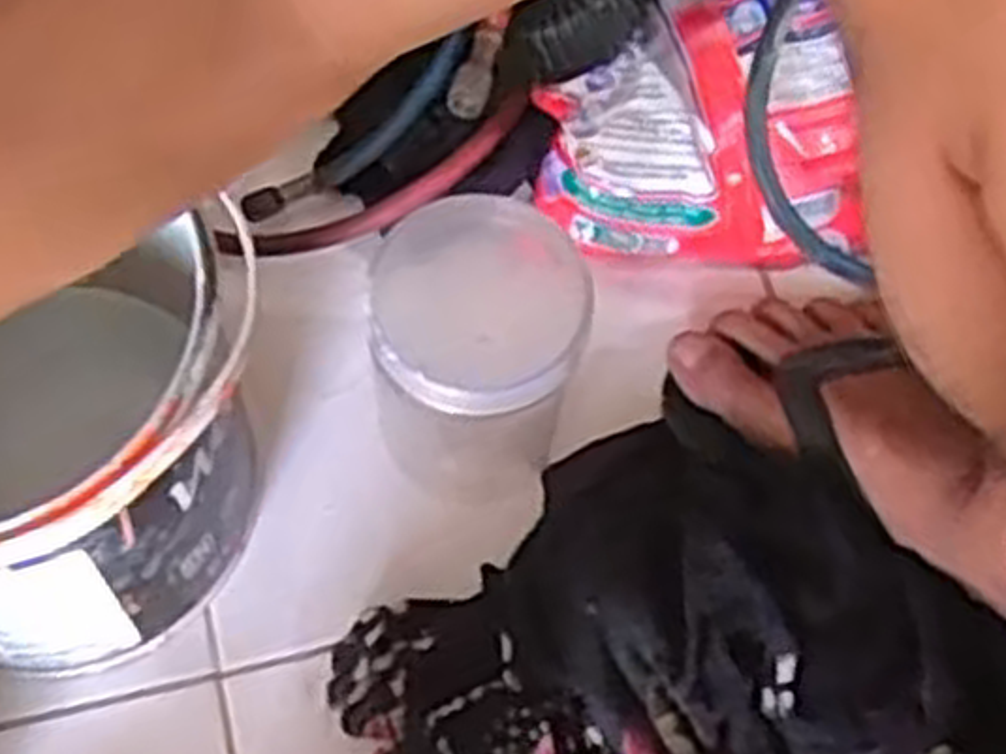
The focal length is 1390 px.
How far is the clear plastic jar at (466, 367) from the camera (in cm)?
61.3
